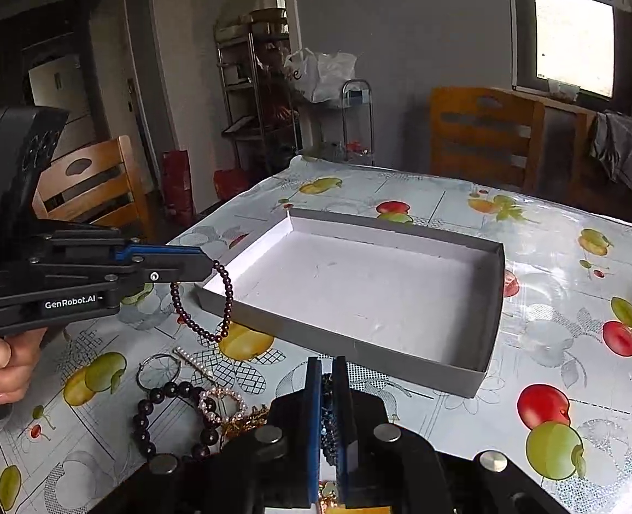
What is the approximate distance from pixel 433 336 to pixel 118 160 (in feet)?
3.85

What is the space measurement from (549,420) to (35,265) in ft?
1.18

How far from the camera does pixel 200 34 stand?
2.01m

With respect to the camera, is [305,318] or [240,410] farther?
[305,318]

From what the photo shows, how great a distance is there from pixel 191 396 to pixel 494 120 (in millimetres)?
1209

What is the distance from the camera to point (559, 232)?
0.42 metres

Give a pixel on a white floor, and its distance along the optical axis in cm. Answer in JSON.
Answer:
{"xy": [371, 289], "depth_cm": 35.7}

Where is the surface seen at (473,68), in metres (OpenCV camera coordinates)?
(0.585, -0.731, 1.030)

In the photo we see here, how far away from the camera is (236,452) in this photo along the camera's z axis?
2.66 inches

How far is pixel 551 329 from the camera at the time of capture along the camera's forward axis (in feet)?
0.90

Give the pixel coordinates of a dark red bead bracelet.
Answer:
(230, 295)

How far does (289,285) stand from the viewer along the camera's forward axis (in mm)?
378

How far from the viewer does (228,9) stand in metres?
2.11

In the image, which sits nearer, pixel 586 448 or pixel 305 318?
pixel 586 448

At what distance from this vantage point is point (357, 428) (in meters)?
0.08

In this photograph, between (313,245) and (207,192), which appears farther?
(207,192)

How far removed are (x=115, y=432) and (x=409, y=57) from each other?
142.8 centimetres

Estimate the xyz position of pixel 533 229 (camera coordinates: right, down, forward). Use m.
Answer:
(0.330, -0.049, 0.434)

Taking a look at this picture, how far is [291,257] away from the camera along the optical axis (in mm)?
425
